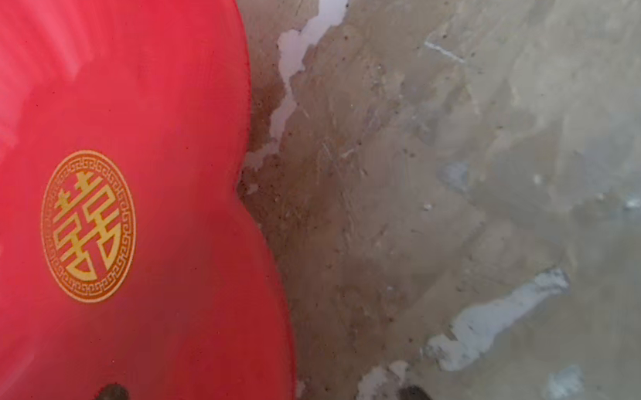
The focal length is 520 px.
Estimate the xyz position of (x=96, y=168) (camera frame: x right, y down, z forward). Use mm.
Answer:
(-95, -13, 211)

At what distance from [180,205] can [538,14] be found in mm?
131

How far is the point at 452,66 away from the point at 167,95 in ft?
0.338

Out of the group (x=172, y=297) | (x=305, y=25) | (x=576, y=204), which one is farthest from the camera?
(x=172, y=297)

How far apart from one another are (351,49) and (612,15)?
0.069 m

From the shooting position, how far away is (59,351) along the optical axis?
22.6 centimetres

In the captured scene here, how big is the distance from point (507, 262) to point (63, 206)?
17.9cm

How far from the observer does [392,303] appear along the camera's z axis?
163 millimetres

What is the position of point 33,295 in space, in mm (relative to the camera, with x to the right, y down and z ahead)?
(-132, 40, 233)

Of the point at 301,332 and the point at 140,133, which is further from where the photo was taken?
the point at 140,133

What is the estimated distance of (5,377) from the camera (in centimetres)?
23.0

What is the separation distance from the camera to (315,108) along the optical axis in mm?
169

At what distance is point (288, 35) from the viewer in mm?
171

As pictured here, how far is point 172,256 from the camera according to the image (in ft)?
0.643

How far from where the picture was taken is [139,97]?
0.199m

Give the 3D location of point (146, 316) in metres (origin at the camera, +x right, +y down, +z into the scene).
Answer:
(-0.068, 0.042, 0.203)

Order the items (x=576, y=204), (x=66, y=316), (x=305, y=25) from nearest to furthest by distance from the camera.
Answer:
(x=576, y=204) → (x=305, y=25) → (x=66, y=316)

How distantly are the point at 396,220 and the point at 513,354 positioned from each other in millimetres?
44

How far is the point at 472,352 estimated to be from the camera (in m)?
0.155

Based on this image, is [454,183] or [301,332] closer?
[454,183]

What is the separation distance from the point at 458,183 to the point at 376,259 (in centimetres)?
3.3

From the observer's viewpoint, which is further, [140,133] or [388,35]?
[140,133]

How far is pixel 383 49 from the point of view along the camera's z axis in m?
0.158
